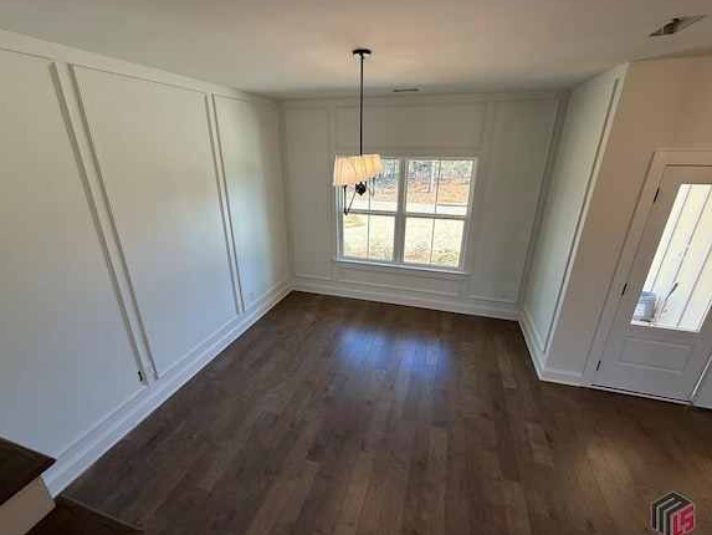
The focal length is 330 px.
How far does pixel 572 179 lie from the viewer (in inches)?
112

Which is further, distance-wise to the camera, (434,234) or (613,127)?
(434,234)

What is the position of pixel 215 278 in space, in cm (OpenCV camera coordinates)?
(-140, 11, 325)

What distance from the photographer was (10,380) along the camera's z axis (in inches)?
69.2

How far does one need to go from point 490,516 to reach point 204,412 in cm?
219

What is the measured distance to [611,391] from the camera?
9.47 feet

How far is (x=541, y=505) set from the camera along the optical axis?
6.51 ft

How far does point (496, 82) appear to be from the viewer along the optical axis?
2.84m

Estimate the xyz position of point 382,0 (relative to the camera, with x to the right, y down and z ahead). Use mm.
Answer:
(98, -1002, 1239)

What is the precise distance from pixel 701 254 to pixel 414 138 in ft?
8.72

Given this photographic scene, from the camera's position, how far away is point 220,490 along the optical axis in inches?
81.0

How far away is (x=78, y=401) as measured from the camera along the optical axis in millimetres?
2108

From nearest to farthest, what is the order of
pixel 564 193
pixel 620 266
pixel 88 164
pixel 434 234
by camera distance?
pixel 88 164, pixel 620 266, pixel 564 193, pixel 434 234

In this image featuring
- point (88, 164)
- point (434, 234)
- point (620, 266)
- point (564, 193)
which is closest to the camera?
point (88, 164)

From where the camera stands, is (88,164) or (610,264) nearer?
(88,164)

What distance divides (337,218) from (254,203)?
1092mm

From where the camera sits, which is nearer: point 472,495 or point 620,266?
point 472,495

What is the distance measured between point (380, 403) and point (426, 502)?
85 cm

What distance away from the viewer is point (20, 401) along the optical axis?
181cm

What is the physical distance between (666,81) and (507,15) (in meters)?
1.57

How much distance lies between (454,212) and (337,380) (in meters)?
2.35

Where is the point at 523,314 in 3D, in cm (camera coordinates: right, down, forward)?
(200, 56, 388)

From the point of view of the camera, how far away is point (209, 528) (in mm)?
1857
